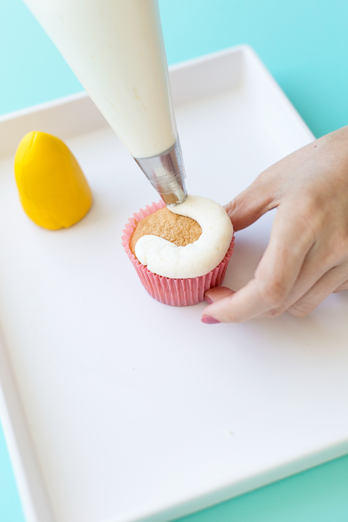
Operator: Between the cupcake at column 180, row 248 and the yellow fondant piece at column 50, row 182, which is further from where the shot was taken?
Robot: Looks like the yellow fondant piece.
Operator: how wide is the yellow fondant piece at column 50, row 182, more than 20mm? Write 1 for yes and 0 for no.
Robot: 1
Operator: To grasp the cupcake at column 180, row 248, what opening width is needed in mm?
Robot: Approximately 67mm.
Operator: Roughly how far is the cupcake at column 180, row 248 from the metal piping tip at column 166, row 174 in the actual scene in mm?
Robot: ~53mm
